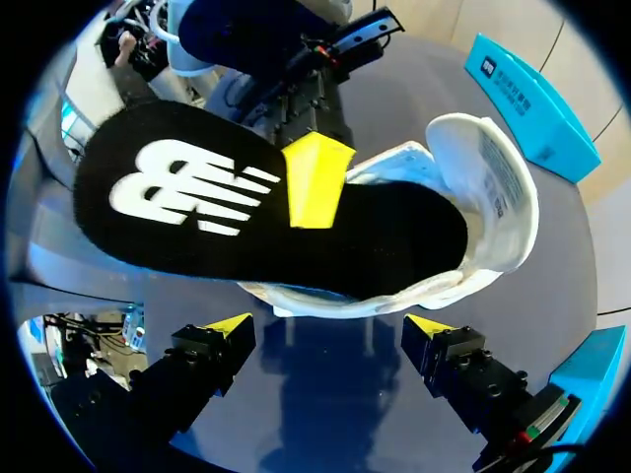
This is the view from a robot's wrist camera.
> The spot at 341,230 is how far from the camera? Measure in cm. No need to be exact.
10 centimetres
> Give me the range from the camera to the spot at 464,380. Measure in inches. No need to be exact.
2 inches
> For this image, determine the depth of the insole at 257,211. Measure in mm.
71 millimetres
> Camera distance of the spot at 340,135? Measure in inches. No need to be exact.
3 inches
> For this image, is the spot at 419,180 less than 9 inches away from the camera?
yes
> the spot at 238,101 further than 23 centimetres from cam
no
